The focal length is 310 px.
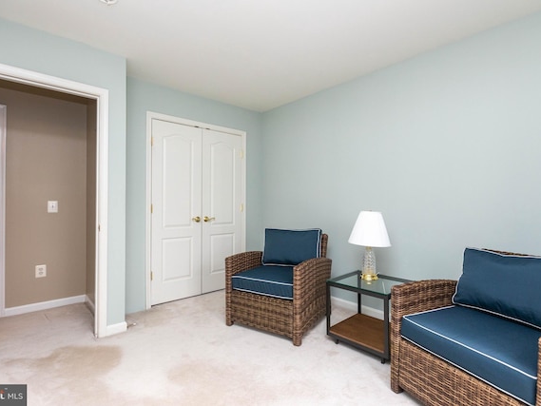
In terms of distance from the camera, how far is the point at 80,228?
136 inches

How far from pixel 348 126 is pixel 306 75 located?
2.21ft

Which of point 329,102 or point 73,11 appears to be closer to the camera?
point 73,11

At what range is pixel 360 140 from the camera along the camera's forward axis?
311 cm

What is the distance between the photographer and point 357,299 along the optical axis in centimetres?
315

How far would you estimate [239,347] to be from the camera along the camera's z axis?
238 cm

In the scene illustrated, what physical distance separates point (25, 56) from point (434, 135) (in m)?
3.19

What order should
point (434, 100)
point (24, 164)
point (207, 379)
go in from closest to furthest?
point (207, 379) → point (434, 100) → point (24, 164)

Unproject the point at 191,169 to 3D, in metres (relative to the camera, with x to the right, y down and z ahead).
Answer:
(-0.93, -0.39, 3.60)

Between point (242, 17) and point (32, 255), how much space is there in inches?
122

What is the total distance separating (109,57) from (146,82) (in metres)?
0.65

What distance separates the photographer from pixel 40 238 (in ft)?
10.5

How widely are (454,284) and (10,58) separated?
11.2ft

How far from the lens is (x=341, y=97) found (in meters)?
3.27

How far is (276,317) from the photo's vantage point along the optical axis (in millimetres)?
2538

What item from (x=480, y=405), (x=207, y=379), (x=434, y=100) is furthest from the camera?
(x=434, y=100)

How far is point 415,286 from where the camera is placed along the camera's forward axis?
1.86m

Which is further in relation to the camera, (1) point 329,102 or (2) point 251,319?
(1) point 329,102

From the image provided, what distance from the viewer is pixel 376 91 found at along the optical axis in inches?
117

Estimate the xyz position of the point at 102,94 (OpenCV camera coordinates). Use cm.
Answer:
(-139, -89, 252)

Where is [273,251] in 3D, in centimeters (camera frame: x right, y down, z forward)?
(3, 48, 308)

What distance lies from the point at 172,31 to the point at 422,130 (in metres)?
2.16

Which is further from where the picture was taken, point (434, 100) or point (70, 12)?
point (434, 100)
